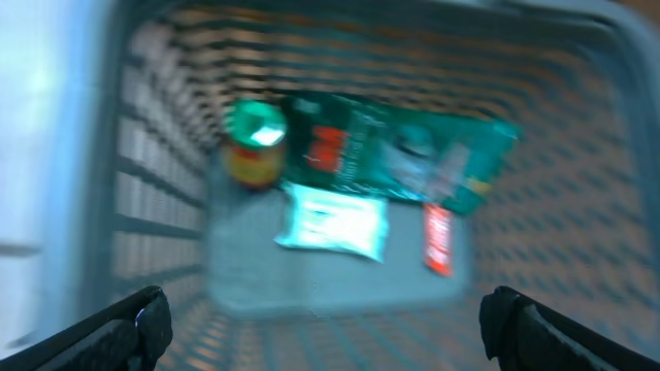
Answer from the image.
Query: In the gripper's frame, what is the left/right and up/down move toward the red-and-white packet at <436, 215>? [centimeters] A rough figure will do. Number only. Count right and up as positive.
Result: [14, -17]
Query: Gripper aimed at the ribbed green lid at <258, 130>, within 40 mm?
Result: No.
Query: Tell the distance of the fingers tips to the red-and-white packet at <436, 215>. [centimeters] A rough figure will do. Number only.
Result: 39
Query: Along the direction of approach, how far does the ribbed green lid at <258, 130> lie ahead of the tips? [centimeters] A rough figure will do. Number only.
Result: 22
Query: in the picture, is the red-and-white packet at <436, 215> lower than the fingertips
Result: No.
